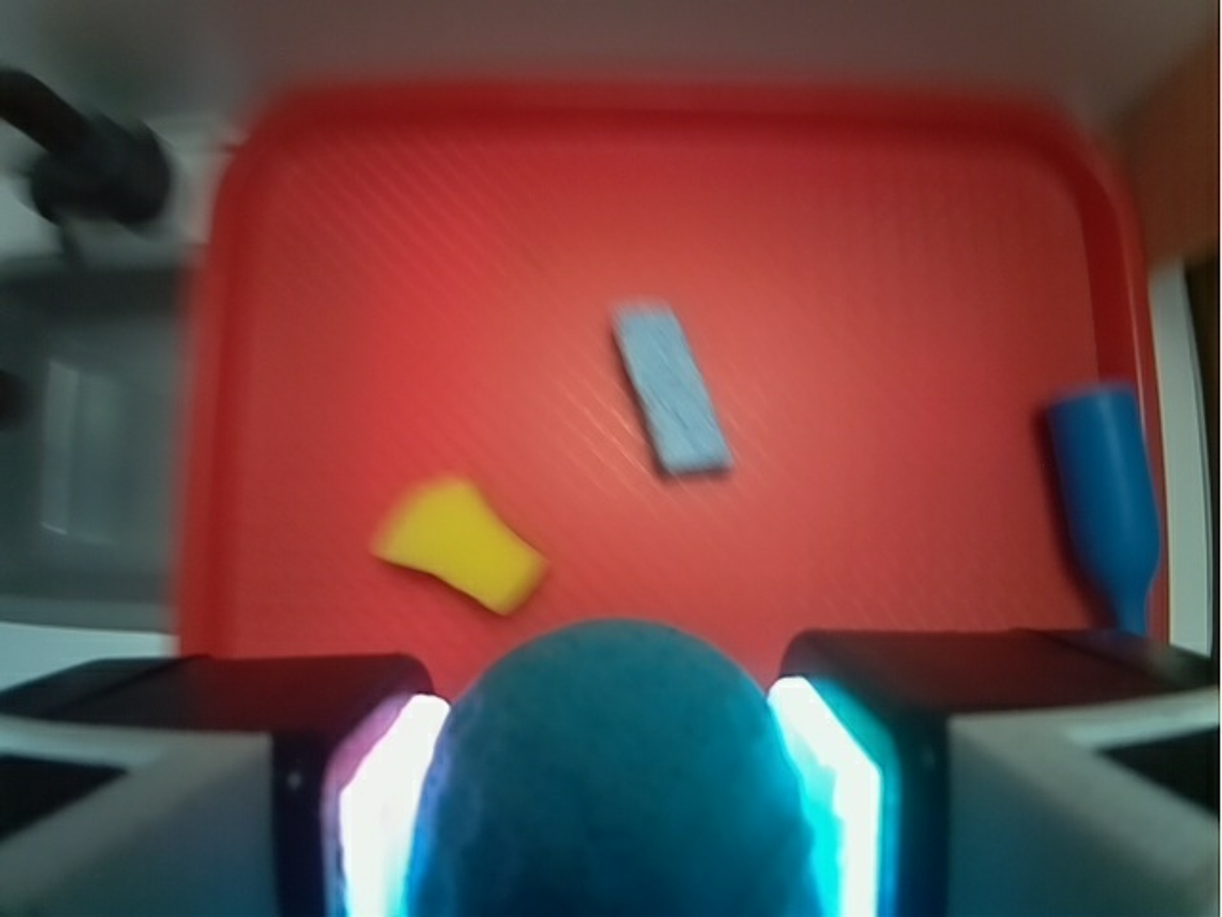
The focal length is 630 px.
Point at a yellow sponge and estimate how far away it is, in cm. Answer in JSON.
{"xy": [443, 533], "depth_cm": 23.0}
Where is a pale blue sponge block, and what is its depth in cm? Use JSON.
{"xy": [690, 444], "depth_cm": 23.8}
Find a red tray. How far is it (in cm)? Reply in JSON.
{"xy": [888, 272], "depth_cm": 24.8}
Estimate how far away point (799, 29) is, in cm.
24.4
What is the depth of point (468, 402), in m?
0.249
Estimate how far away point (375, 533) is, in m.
0.247
